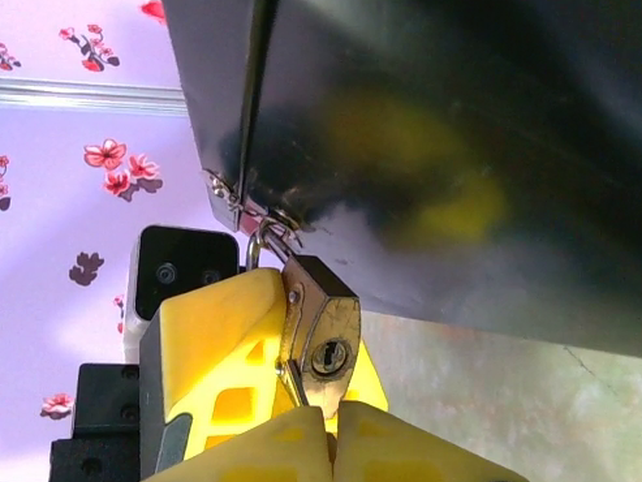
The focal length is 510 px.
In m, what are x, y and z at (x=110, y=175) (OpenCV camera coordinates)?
(-0.360, -0.112, 0.860)

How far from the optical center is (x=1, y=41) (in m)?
0.754

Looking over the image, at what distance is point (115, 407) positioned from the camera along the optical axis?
16.4cm

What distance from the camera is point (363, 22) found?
61mm

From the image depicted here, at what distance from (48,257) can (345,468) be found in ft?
2.821

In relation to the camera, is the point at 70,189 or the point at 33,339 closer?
the point at 33,339

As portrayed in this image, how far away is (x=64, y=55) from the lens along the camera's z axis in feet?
2.581

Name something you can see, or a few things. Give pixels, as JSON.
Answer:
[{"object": "black metal box", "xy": [487, 115]}]

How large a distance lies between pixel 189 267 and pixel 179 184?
0.705 metres

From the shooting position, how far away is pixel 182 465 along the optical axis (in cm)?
7.0

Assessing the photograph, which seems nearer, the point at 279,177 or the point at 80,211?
the point at 279,177

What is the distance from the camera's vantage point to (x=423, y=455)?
72mm

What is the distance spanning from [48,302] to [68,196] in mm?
178

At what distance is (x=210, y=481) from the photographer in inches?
2.64

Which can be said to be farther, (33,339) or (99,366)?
(33,339)

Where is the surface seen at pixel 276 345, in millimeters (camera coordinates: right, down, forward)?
(-10, 24, 117)

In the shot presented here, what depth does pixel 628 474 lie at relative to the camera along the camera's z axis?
0.205 meters

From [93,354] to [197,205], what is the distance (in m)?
0.289
